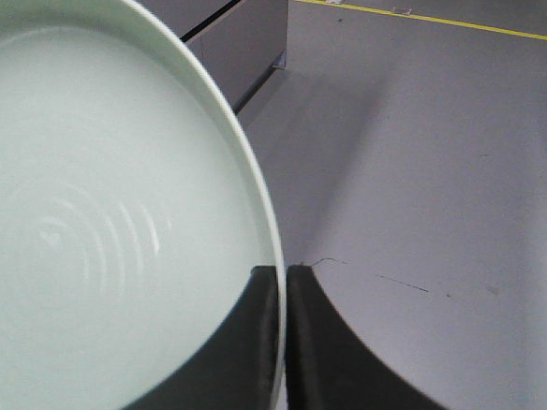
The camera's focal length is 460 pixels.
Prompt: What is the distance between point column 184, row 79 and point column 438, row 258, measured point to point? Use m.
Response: It comes to 1.385 metres.

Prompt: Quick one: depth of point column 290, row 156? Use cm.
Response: Its depth is about 176.6 centimetres.

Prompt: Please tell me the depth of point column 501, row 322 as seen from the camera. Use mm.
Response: Point column 501, row 322 sits about 1244 millimetres away.

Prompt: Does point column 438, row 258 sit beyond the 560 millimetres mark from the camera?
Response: yes

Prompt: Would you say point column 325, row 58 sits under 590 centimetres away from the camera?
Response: yes

